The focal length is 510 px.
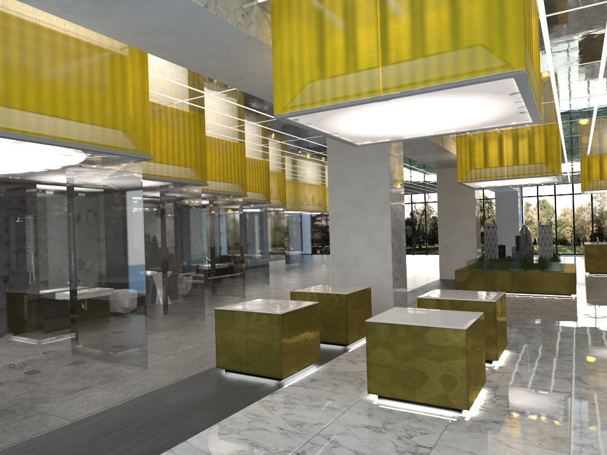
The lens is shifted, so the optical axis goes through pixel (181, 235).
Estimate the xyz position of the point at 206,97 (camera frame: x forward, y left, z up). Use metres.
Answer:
(12.71, -0.67, 3.46)

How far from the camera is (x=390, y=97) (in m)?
6.43

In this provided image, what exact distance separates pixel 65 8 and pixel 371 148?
9274 mm

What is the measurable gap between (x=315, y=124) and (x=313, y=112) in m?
0.93

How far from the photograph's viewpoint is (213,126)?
16129mm

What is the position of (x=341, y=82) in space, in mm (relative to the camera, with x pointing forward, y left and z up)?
(6819, -2172, 2066)

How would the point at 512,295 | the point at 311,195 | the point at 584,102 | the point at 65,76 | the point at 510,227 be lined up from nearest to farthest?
1. the point at 65,76
2. the point at 584,102
3. the point at 512,295
4. the point at 311,195
5. the point at 510,227

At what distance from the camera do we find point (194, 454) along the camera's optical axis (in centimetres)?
562

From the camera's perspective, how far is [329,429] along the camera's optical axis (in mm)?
6225

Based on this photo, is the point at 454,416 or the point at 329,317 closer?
the point at 454,416

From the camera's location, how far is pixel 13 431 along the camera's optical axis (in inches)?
253

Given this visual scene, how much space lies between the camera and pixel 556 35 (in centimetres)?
921

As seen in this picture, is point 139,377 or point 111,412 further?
point 139,377

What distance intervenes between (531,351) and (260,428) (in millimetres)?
6826

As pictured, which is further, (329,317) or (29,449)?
(329,317)

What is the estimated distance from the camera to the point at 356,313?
35.6ft

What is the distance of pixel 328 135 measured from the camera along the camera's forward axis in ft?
29.0

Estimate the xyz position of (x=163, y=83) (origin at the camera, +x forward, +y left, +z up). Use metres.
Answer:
(11.44, 0.38, 3.44)

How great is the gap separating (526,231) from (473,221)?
2.62 m

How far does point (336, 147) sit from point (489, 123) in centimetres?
546

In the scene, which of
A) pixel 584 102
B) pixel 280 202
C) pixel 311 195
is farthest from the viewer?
pixel 311 195

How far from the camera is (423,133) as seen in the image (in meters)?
9.03

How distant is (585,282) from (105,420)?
23.5m
